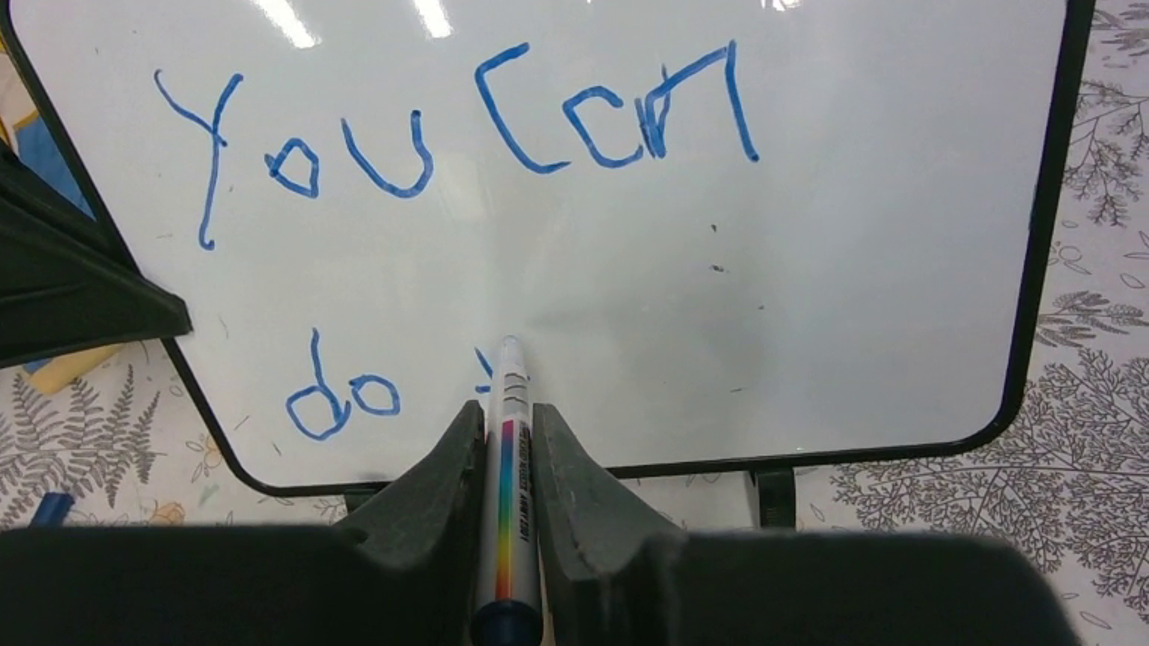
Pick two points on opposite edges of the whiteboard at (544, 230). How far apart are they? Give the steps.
Physical span ~ 30.5 cm
Edges: (118, 230), (1050, 230)
Apparent span = 1050 - 118 = 932 px
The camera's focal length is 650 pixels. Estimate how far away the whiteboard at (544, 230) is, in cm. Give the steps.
Depth = focal length * physical span / apparent span = 650 * 30.5 / 932 = 21.3 cm
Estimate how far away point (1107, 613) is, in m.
0.228
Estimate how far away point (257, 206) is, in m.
0.221
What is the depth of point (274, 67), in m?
0.195
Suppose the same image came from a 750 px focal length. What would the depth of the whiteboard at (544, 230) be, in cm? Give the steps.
Depth = focal length * physical span / apparent span = 750 * 30.5 / 932 = 24.5 cm
